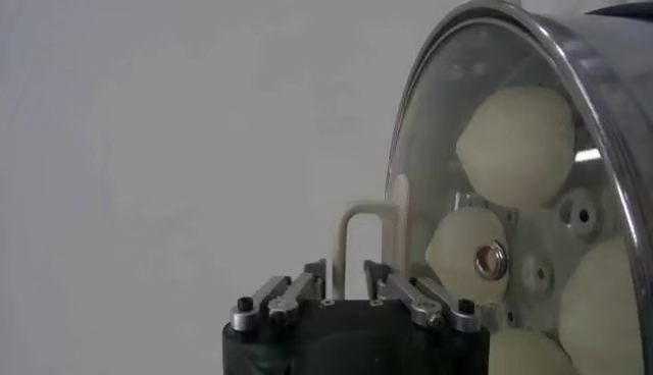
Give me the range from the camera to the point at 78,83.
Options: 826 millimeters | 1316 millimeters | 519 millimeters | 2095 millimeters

519 millimeters

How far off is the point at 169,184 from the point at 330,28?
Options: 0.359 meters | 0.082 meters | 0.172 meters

0.359 meters

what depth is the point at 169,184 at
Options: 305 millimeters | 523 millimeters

523 millimeters

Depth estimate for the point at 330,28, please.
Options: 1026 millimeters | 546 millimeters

546 millimeters

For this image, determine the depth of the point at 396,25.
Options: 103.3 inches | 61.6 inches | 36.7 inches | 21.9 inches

21.9 inches

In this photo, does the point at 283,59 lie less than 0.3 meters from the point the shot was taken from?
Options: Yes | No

No

